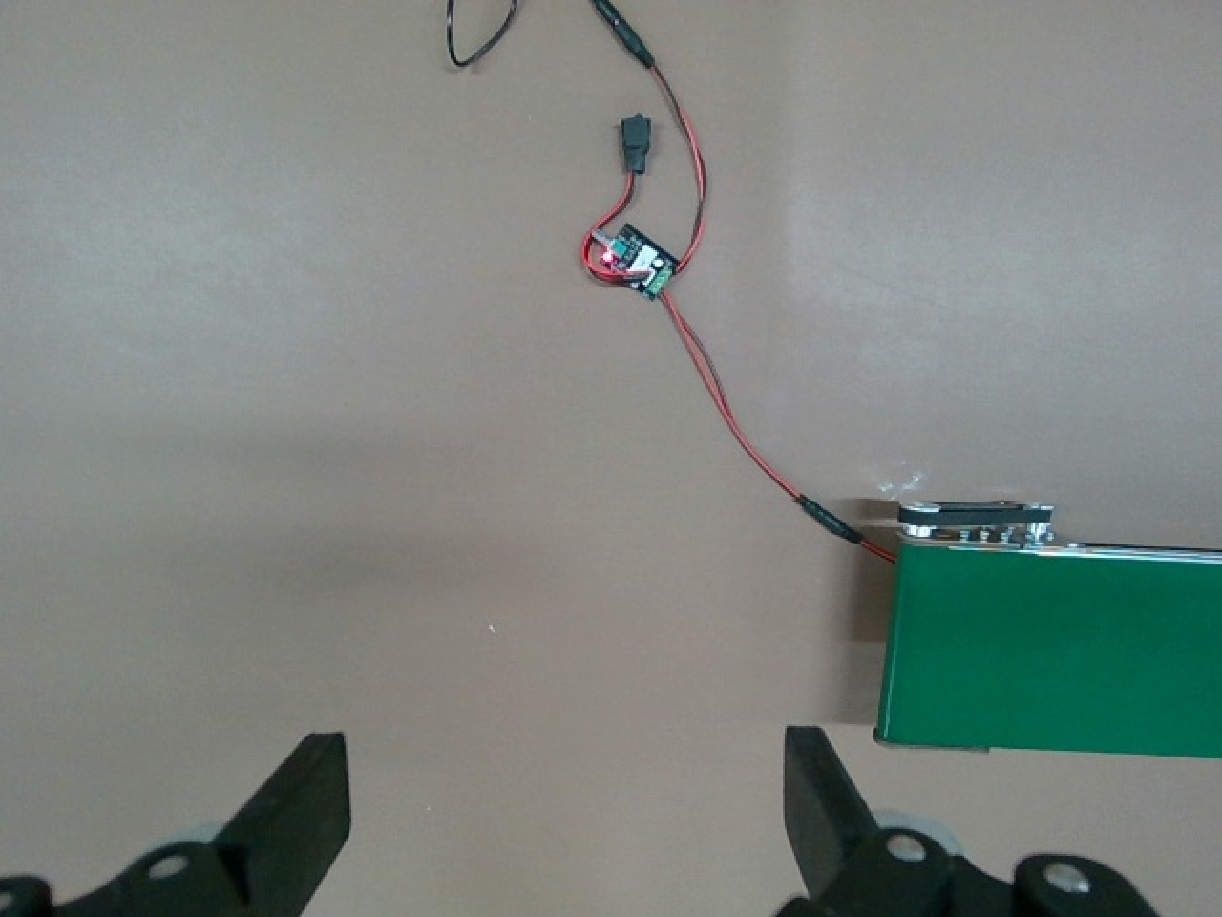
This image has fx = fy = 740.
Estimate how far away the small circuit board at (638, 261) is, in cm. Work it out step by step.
Real span ≈ 4.9 cm
Edges: (612, 241), (665, 282)
Span in the image = √((665 - 612)² + (282 - 241)²) = 67 px
Depth = focal length · real span / span in the image = 740 · 4.9 / 67 = 54.1 cm
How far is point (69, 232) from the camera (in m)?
0.547
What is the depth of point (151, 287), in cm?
55.4
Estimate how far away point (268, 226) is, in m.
0.546
